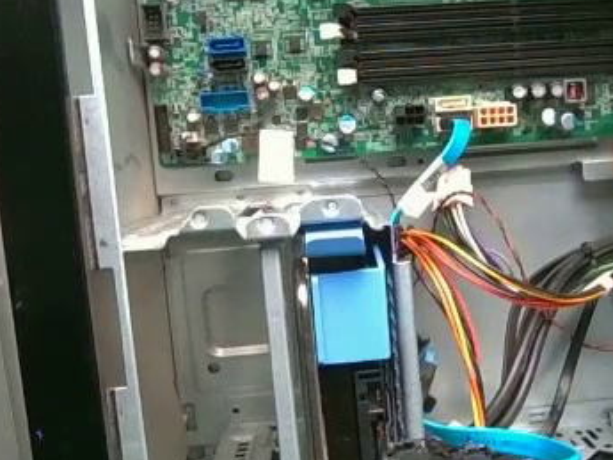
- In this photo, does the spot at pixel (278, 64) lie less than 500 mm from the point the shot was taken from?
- Yes.
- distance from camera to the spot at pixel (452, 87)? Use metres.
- 0.329 m.
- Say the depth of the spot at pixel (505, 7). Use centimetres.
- 32.2 cm.
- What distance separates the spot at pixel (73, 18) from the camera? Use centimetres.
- 18.1 cm.
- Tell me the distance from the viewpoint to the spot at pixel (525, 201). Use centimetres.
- 34.8 cm.
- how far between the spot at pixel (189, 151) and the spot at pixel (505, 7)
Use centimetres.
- 16.2 cm.
